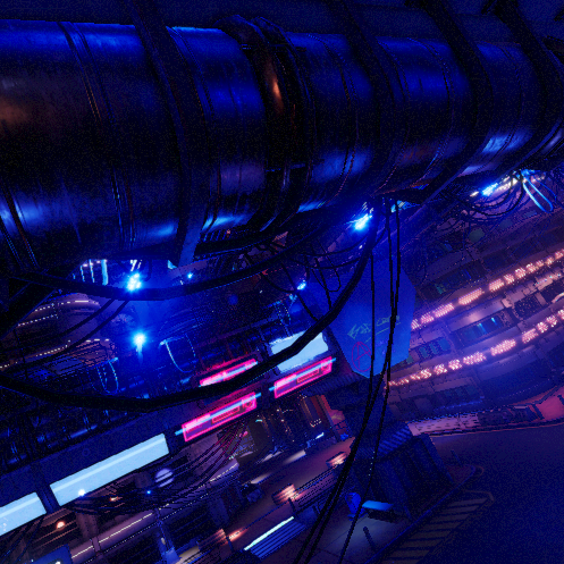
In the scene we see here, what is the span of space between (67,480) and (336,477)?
23.6 m

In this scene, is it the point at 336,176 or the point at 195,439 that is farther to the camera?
the point at 195,439

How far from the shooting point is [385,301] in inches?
898

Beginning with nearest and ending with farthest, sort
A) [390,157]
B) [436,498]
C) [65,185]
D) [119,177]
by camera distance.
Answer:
[65,185] < [119,177] < [390,157] < [436,498]

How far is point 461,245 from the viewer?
33.7 m

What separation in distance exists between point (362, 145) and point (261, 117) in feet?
3.80

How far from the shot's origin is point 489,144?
16.1 feet

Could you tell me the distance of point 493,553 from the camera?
1399 centimetres

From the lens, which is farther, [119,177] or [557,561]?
[557,561]

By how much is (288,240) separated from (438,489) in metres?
19.1

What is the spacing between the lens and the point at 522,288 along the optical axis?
33659mm

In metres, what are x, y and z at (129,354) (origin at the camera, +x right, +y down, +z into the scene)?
(-19.54, 9.39, 44.81)

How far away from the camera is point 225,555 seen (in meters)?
25.0

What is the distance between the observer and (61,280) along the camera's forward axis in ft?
10.7

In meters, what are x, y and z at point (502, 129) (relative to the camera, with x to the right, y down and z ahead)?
(2.75, -1.89, 4.89)

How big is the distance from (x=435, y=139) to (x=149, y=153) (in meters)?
3.17

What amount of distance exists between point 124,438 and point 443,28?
16198 mm

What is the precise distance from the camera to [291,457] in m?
49.7

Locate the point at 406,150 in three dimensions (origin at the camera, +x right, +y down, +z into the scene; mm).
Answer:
(1310, -1381, 4048)

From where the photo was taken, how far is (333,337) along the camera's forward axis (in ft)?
67.4

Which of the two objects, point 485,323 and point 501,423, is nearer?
point 501,423

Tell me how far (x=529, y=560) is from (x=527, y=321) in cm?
2337

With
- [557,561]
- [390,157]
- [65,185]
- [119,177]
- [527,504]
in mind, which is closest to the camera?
[65,185]
